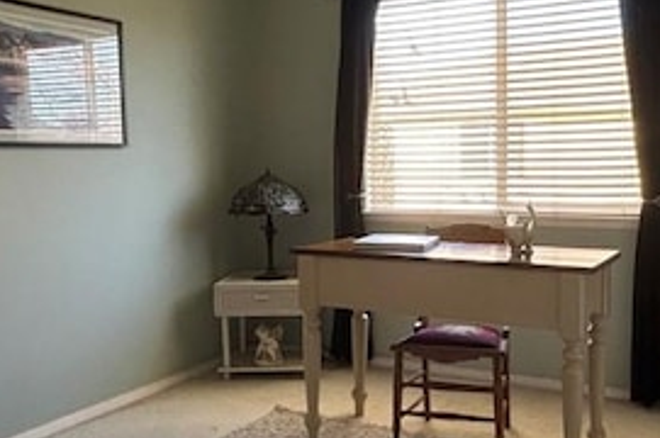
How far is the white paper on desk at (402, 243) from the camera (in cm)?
265.2
